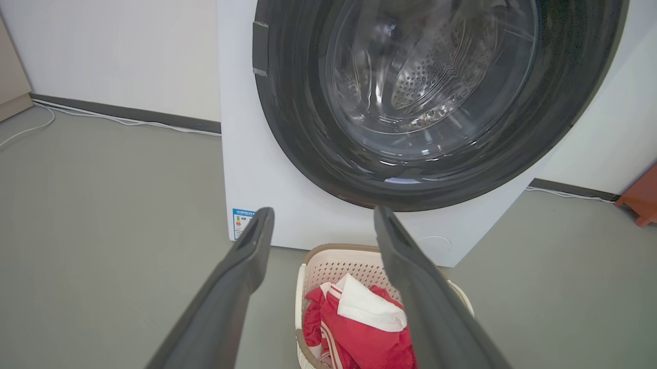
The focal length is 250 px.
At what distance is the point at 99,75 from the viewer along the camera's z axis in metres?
0.896

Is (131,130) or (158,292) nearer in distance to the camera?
(158,292)

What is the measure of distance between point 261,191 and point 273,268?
191 mm

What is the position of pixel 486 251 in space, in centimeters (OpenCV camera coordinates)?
(47.8, 22.7, 71.9)

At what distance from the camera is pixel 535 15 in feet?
0.988

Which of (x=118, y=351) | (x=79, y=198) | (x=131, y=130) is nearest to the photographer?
(x=118, y=351)

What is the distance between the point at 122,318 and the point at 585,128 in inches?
56.62

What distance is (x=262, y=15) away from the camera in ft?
0.956

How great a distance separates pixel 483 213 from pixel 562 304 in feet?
1.324

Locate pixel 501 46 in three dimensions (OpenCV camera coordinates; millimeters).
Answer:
(256, -187, 349)

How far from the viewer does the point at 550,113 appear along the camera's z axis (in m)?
0.349

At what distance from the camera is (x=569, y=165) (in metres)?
0.956

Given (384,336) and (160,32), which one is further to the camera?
(160,32)

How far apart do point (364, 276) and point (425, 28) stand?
0.457 m

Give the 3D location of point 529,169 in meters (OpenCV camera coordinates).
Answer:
(0.385, -0.009, 0.453)

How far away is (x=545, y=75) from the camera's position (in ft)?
1.073

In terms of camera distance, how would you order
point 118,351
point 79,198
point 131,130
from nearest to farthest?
point 118,351 < point 79,198 < point 131,130

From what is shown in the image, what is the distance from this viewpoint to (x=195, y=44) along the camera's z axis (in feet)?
2.715

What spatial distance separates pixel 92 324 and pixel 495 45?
2.628 feet

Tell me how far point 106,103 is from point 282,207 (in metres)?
0.978

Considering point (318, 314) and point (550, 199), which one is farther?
point (550, 199)

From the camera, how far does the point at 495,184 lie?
42.1cm

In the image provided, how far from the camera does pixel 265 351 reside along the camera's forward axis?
16.90 inches
